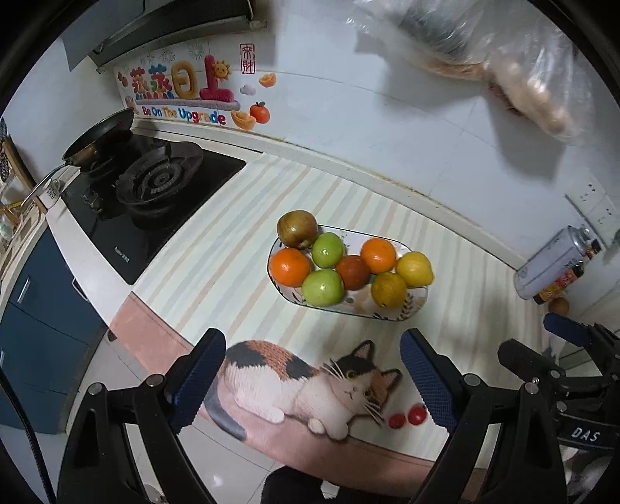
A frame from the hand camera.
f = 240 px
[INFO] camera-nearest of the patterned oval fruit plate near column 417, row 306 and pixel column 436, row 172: the patterned oval fruit plate near column 417, row 306
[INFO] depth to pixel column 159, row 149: 20in
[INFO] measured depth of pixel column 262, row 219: 18in
